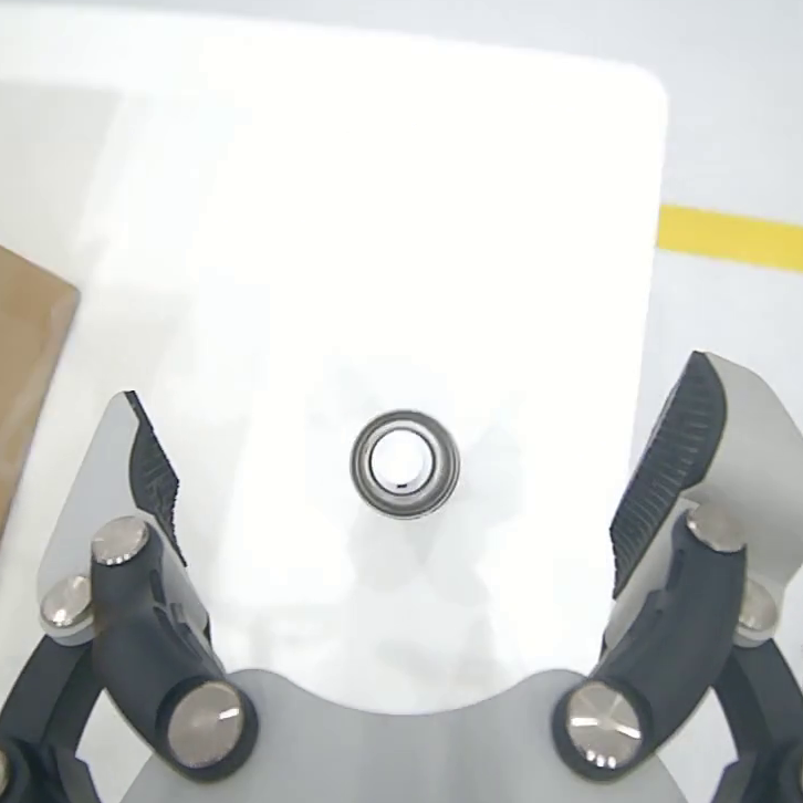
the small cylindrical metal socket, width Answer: approximately 42 mm
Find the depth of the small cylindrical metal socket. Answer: approximately 197 mm
